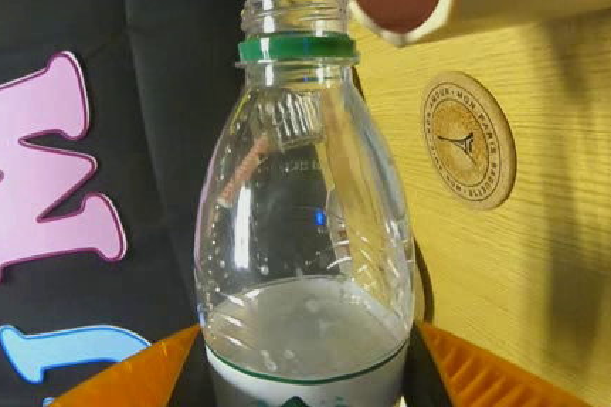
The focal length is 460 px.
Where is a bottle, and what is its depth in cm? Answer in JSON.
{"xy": [306, 253], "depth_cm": 10.5}
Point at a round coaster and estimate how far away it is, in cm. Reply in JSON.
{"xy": [469, 146], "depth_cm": 28.0}
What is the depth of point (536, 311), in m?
0.25
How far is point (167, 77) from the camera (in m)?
0.66
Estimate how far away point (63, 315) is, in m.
0.60
